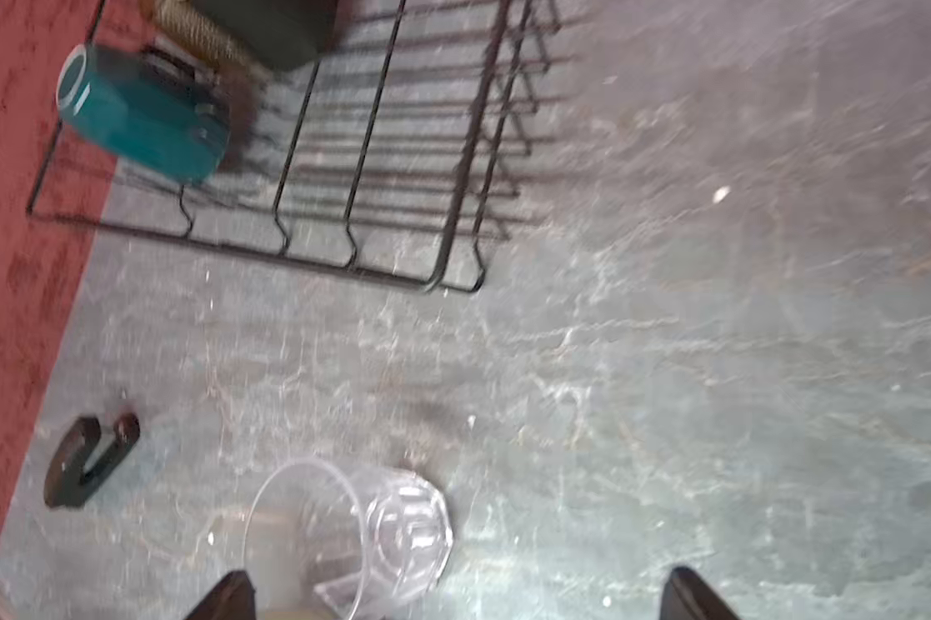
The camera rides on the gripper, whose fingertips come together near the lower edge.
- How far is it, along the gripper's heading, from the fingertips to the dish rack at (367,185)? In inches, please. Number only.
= 14.1
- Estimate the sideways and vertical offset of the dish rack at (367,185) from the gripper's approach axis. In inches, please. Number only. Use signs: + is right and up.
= -2.6, -1.6
